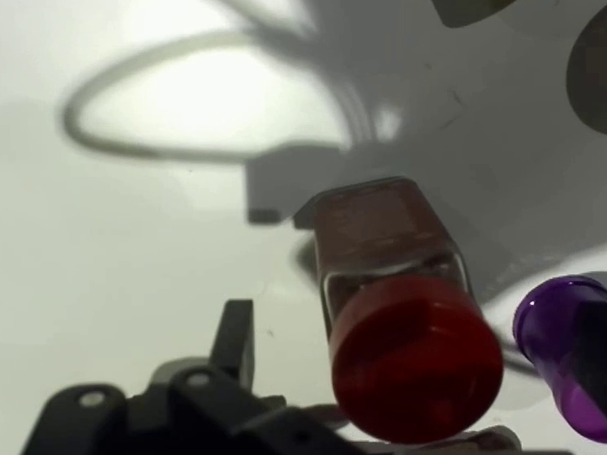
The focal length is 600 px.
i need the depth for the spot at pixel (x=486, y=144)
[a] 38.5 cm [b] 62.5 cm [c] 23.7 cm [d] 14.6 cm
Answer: c
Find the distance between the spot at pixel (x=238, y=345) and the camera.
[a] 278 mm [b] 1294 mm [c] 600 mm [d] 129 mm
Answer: d
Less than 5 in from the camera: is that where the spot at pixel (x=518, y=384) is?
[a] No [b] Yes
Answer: a
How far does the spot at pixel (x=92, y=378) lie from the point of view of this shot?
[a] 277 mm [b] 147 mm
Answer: a
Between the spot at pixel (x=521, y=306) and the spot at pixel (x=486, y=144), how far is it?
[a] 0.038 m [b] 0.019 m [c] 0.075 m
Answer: c
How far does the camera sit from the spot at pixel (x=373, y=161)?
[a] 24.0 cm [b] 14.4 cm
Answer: a
